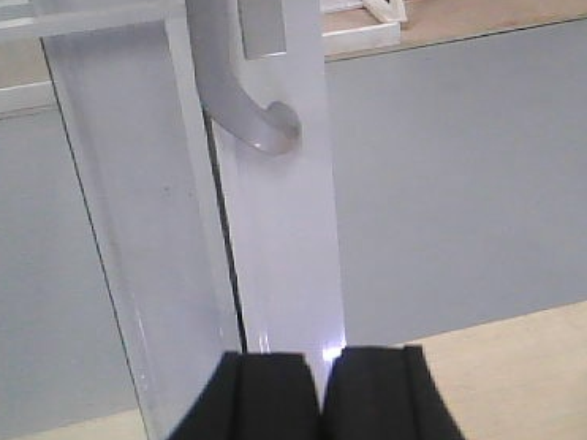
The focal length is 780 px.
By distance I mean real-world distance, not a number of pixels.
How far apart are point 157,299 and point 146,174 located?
9.6 centimetres

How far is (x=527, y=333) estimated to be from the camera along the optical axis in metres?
1.402

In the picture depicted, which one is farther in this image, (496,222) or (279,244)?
(496,222)

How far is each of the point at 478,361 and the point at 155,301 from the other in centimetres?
92.8

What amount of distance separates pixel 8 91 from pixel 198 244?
16.1 centimetres

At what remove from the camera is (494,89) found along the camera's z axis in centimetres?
235.6

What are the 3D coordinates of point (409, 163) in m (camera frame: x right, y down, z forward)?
(0.303, -0.146, 2.021)

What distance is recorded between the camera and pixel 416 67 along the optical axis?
2572 mm

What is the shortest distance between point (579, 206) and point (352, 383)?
1786mm

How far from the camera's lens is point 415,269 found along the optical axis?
1626 millimetres

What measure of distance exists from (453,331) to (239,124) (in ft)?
3.552

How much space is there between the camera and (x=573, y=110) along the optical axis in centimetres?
218.3

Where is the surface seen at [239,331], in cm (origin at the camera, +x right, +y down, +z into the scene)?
(-4.0, 8.5, 59.7)

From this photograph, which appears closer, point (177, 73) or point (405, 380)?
point (405, 380)

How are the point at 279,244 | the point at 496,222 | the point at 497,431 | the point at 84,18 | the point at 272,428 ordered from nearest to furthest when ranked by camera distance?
the point at 272,428 < the point at 84,18 < the point at 279,244 < the point at 497,431 < the point at 496,222

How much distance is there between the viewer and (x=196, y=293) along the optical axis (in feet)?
1.865

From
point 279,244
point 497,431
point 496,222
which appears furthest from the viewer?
point 496,222

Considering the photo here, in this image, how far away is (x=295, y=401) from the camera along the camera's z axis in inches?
3.90

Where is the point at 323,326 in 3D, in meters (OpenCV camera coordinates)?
(0.023, 0.081, 0.592)

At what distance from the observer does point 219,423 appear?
0.094 meters

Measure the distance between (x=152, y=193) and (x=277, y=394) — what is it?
0.426 meters

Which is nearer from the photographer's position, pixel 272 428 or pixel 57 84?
pixel 272 428

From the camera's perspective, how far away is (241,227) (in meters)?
0.540
